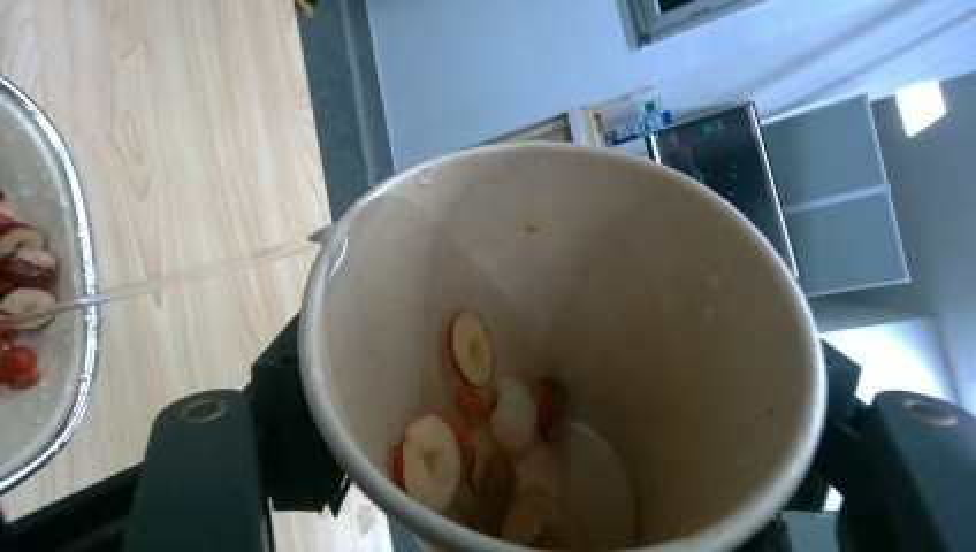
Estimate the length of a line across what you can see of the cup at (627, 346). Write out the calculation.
Physical span ≈ 7.1 cm
Endpoints: (300, 346), (818, 346)
Apparent span = 818 - 300 = 518 px
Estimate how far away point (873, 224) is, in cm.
176.8
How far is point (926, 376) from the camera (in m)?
2.11
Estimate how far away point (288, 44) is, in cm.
50.0
